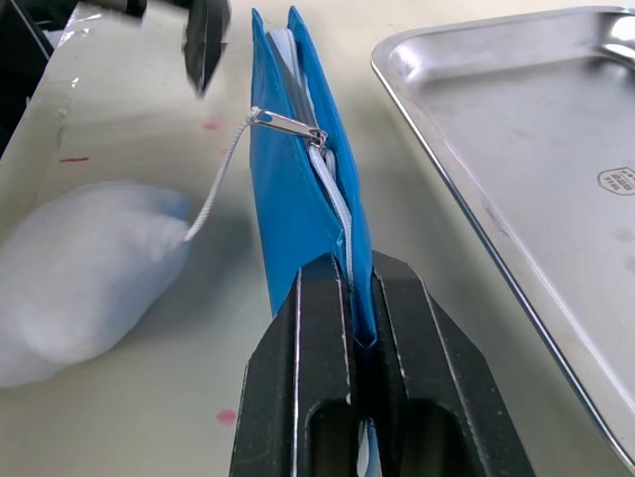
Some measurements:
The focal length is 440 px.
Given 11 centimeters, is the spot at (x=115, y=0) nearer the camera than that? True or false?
false
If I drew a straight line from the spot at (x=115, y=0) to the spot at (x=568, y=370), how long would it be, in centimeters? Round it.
25 centimeters
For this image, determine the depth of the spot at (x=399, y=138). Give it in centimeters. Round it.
24 centimeters
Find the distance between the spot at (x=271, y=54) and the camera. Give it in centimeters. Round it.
15 centimeters
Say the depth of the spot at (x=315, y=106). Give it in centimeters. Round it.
13 centimeters
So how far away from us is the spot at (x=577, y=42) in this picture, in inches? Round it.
12 inches
